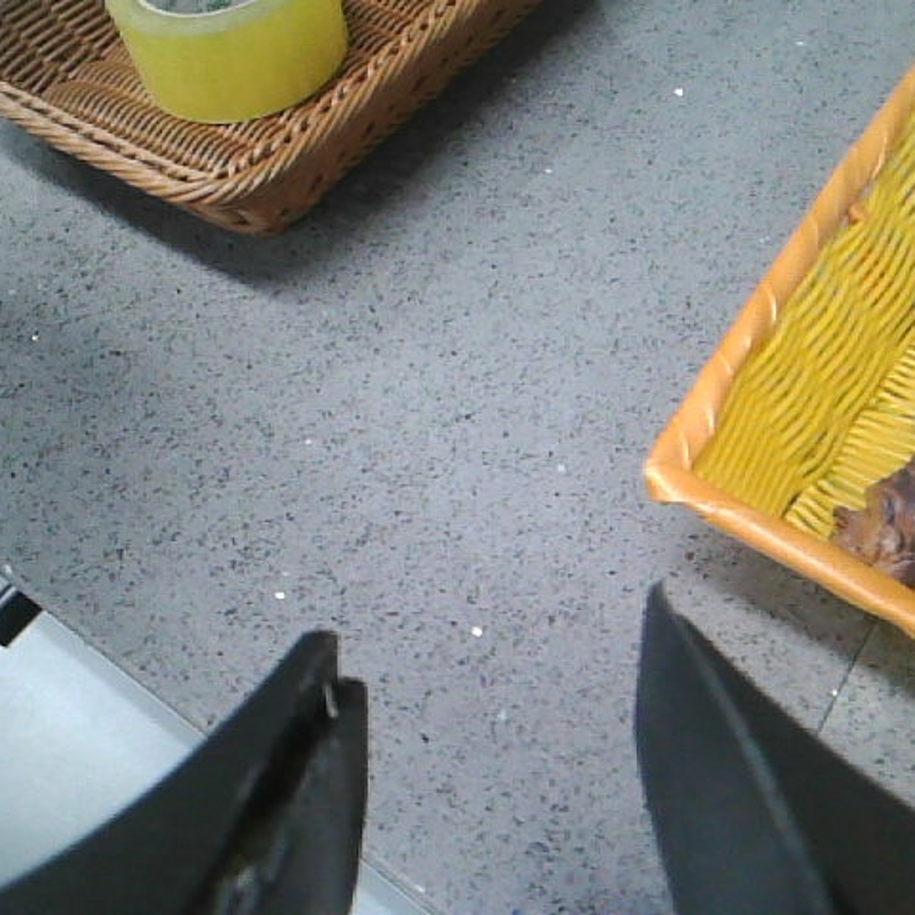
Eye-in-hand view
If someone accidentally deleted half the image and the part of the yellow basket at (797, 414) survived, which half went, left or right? Left
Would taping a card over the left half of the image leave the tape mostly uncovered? No
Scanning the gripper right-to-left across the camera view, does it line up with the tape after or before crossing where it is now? After
